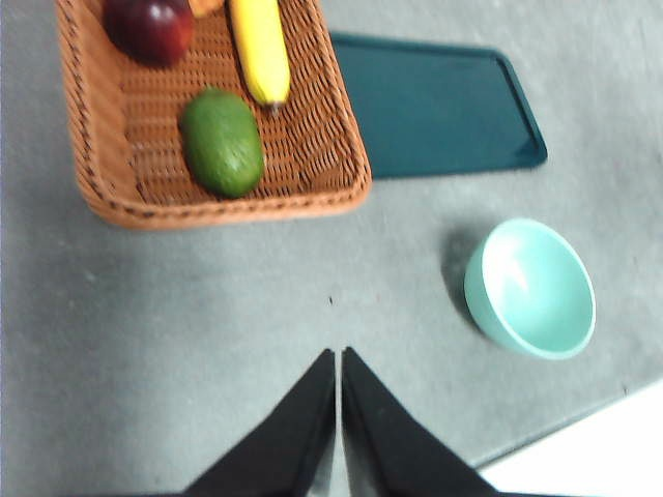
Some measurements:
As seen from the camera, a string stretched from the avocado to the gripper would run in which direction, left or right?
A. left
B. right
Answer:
B
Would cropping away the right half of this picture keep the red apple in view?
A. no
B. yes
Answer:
B
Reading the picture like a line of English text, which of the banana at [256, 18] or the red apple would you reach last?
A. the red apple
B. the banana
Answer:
B
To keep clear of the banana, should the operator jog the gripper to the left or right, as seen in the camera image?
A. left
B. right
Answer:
B
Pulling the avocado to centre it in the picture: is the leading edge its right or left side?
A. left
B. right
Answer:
B
